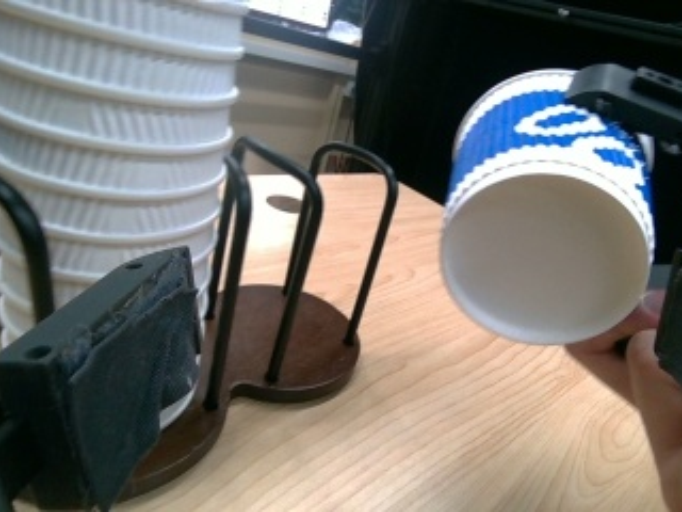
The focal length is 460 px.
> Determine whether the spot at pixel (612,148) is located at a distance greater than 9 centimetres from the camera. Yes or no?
yes
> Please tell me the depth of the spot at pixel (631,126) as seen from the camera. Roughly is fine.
14 centimetres
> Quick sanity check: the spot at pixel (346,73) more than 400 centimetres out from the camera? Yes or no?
no
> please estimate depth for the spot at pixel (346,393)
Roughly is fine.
28 centimetres
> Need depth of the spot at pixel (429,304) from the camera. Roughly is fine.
40 centimetres
